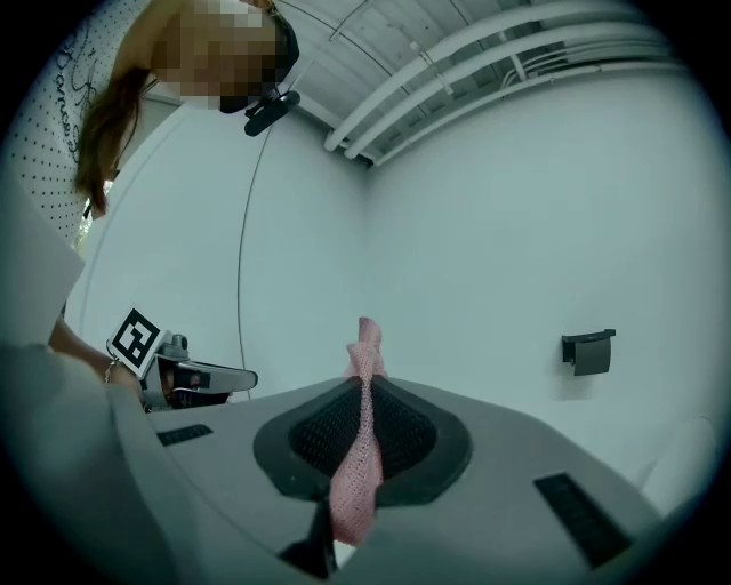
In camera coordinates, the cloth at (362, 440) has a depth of 9 cm.
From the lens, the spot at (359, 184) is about 132 cm away.
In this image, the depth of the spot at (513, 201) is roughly 59 cm.
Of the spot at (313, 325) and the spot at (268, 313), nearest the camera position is the spot at (268, 313).
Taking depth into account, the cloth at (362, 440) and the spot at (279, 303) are 82 cm apart.
